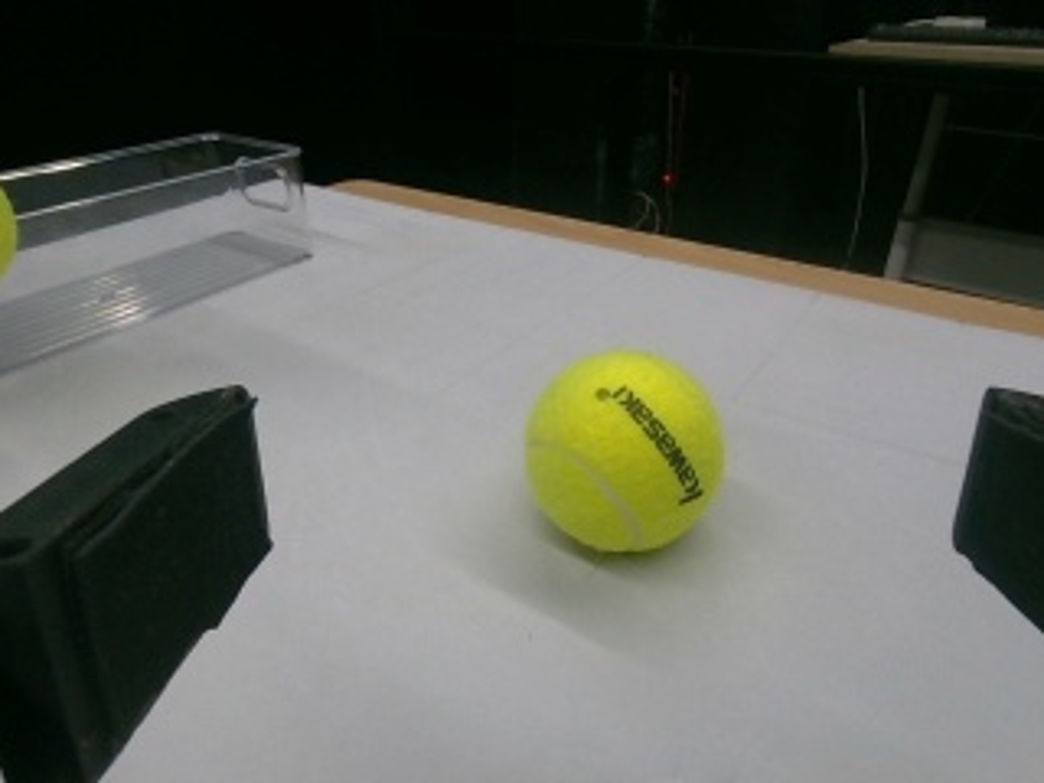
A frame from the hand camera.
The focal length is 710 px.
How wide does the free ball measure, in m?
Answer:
Somewhere near 0.061 meters.
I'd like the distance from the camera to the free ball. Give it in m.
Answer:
0.207 meters or so.
